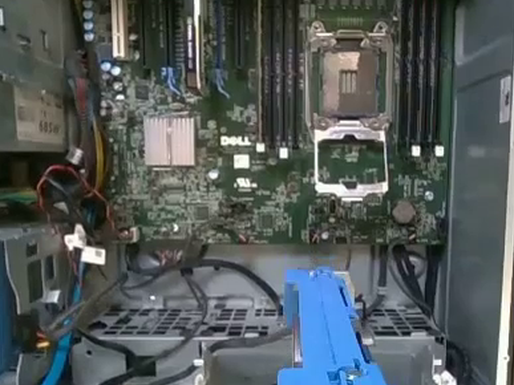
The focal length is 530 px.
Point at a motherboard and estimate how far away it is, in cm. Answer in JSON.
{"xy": [288, 90], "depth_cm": 46.8}
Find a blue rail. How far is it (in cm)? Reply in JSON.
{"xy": [335, 384], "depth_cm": 13.0}
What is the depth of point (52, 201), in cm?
42.7
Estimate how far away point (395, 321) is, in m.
0.466
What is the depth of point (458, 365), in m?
0.421
